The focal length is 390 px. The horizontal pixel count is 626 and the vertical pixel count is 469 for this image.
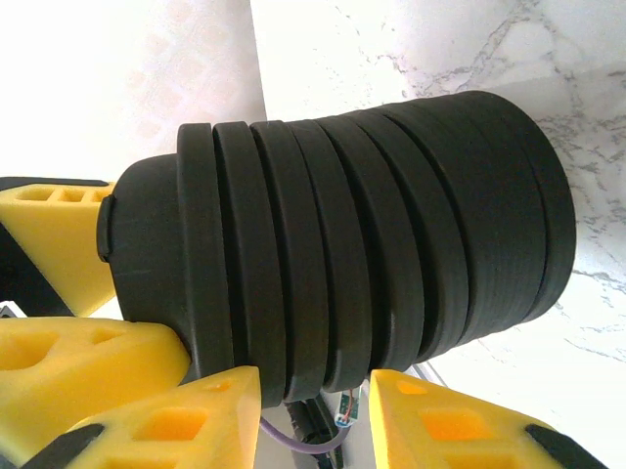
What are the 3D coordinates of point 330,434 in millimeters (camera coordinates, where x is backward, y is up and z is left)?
(-549, -282, -25)

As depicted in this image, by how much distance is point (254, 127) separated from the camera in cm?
10.7

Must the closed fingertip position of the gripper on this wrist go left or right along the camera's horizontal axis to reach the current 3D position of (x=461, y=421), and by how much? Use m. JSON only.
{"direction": "right", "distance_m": 0.027}

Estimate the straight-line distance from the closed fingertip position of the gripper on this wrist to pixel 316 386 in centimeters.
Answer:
0.7

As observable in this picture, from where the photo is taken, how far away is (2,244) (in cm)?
13.8

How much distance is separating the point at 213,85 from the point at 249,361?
0.503m

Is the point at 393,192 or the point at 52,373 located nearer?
the point at 52,373

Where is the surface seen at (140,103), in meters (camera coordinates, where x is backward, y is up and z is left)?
(-0.497, 0.175, 0.224)

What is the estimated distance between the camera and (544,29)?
103 millimetres

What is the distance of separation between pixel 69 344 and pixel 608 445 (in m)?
0.150

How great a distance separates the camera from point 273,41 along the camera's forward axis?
1.239 feet

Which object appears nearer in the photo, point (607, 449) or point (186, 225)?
point (186, 225)

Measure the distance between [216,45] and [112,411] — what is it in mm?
516

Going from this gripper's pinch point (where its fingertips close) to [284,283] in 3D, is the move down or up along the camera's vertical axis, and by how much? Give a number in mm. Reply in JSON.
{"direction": "up", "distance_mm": 26}

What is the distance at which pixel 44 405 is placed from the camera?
70mm

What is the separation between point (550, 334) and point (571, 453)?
81 mm

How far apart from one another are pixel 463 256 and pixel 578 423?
0.257 ft

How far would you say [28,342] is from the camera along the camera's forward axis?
81 millimetres

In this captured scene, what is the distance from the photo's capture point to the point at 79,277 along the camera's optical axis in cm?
15.2

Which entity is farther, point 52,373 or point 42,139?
point 42,139

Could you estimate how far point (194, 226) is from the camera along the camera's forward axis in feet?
0.275

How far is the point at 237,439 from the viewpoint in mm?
71

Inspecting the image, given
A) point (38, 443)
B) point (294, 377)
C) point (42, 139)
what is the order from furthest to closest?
point (42, 139) > point (294, 377) > point (38, 443)

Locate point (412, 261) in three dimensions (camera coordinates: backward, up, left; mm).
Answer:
(-93, -6, -24)

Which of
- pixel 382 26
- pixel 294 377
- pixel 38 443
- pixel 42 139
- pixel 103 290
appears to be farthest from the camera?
pixel 42 139

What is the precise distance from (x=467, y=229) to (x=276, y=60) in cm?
34.3

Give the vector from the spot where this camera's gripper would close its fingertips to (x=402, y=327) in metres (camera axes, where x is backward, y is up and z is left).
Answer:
(-0.004, 0.013, -0.022)
